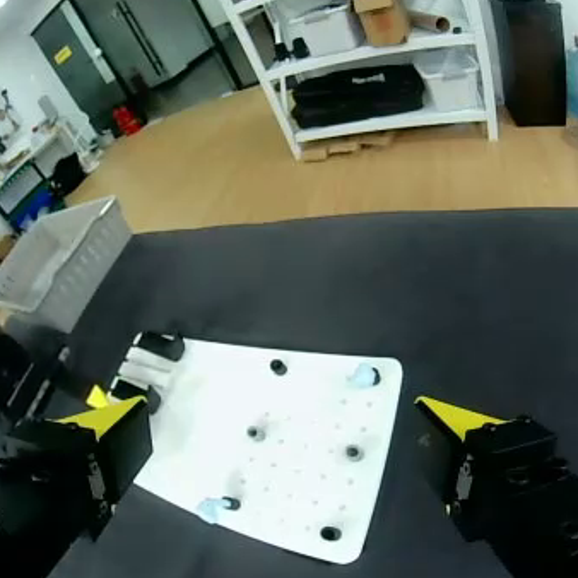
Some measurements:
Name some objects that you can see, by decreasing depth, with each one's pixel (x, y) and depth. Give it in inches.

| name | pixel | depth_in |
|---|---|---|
| black bag | [69, 173] | 142.4 |
| black bag | [339, 96] | 70.7 |
| white plastic storage bin | [452, 82] | 59.5 |
| white perforated board | [301, 442] | 10.0 |

